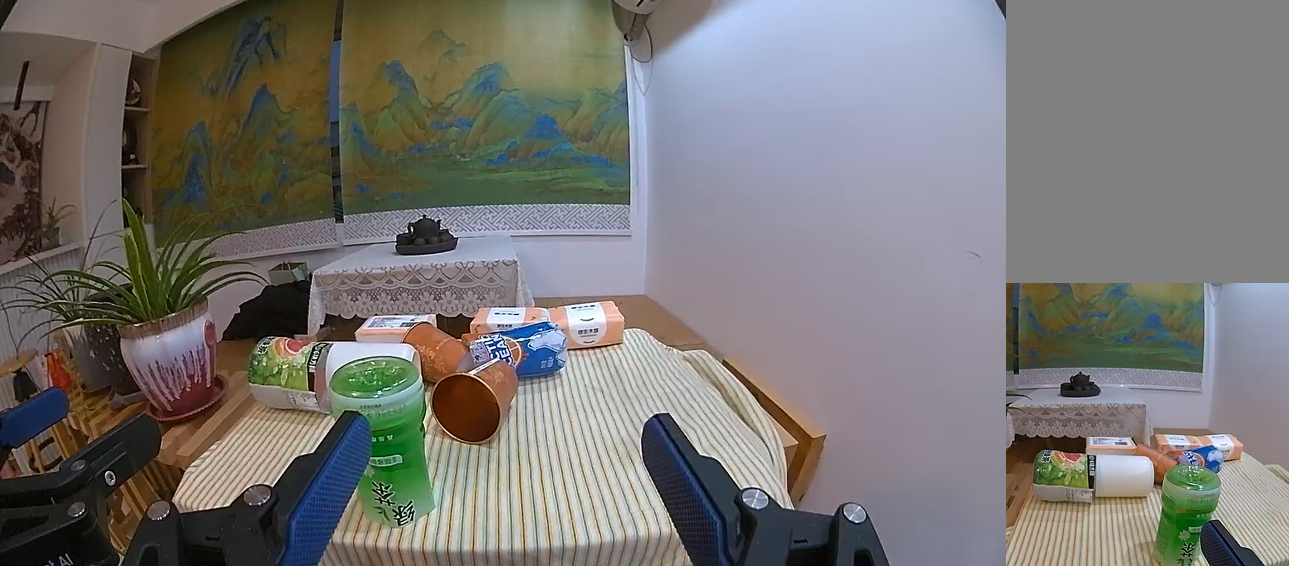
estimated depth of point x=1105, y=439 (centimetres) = 58.9
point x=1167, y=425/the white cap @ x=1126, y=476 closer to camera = white cap @ x=1126, y=476
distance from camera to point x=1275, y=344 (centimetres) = 124.2
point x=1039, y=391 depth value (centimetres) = 165.4
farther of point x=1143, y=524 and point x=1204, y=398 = point x=1204, y=398
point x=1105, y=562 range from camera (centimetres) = 26.9
